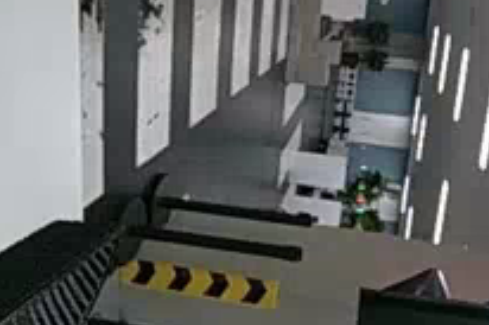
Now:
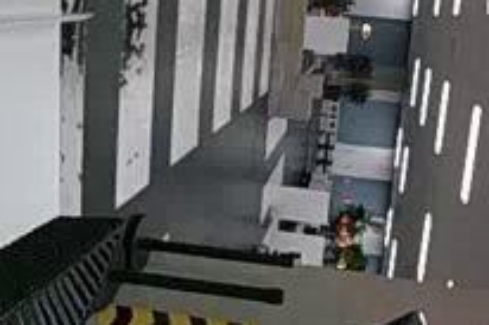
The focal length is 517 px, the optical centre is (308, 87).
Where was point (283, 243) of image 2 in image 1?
[300, 207]
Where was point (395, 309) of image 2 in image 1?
[413, 266]
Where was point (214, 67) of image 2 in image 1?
[232, 30]
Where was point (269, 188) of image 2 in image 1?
[287, 153]
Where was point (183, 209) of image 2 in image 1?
[203, 171]
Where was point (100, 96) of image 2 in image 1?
[119, 57]
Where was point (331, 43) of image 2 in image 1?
[349, 9]
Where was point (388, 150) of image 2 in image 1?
[405, 118]
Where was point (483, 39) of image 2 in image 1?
out of view
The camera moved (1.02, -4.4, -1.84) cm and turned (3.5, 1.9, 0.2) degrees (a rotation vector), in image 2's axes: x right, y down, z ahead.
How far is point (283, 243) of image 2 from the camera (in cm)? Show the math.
Same point in image 1: (300, 207)
Lens distortion: small
Without the rotation = (300, 207) rotated by (-3.5, -1.9, -0.2) degrees = (283, 241)
Disparity in y = 241 − 243 = -2 px, too small to triangulate
Estimated depth ≈ 759.9 cm
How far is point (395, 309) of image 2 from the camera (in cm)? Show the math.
Same point in image 1: (413, 266)
Lens distortion: small
Without the rotation = (413, 266) rotated by (-3.5, -1.9, -0.2) degrees = (398, 301)
Disparity in y = 301 − 309 = -8 px, too small to triangulate
Estimated depth ≈ 278.8 cm
